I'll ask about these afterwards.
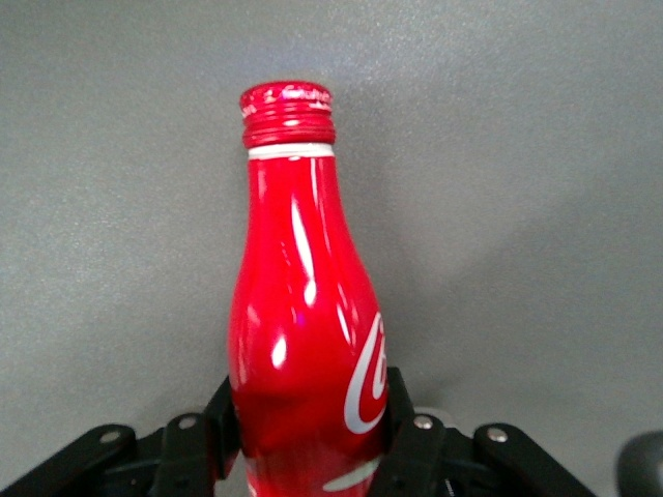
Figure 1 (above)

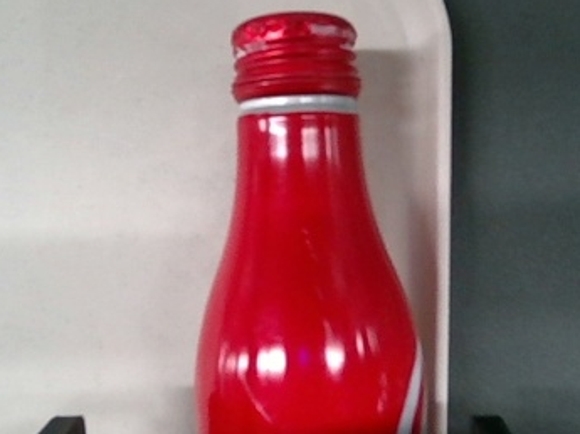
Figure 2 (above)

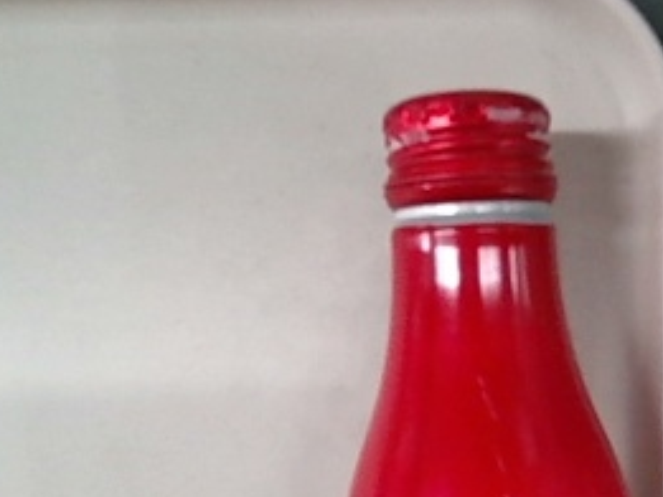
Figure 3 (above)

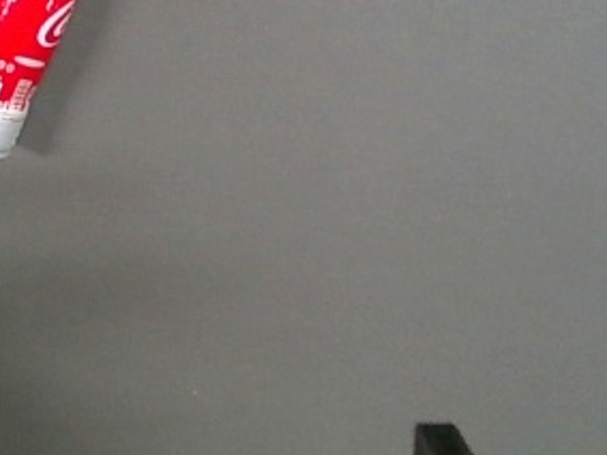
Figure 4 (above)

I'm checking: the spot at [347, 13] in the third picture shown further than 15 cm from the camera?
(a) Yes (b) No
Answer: (a)
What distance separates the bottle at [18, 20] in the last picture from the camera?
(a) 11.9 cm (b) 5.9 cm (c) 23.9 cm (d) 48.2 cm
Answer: (d)
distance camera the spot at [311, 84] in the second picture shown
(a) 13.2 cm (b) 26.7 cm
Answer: (a)
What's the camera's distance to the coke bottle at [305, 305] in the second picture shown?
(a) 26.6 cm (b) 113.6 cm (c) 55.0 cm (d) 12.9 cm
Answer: (d)
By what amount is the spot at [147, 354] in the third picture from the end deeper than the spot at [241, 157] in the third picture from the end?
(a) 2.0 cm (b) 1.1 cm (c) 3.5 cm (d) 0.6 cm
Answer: (c)
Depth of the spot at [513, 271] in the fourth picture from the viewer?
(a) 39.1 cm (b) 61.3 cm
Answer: (b)
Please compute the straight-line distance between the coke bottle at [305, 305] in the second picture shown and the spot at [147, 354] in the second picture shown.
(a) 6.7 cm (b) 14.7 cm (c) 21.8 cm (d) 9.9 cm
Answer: (a)
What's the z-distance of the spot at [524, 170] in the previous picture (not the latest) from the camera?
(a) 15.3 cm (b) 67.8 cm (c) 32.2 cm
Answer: (a)
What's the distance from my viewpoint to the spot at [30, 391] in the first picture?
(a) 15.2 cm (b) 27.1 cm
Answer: (a)
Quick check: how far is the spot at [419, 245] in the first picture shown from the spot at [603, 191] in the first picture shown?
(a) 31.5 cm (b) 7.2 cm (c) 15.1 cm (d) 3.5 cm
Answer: (b)
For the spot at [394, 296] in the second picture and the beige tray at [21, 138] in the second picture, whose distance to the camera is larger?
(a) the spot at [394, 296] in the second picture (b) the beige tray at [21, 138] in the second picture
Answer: (b)
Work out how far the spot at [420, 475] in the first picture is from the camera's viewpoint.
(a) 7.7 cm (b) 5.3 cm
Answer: (a)
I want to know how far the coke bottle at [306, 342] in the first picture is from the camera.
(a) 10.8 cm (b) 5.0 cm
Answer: (a)
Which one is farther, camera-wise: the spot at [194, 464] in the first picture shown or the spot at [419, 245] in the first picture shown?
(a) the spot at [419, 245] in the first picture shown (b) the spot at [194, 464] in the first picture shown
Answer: (a)
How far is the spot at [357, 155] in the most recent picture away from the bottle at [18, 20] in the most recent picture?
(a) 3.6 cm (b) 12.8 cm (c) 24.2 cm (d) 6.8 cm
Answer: (c)
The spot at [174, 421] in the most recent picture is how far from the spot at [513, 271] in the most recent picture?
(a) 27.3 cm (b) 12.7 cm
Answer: (a)
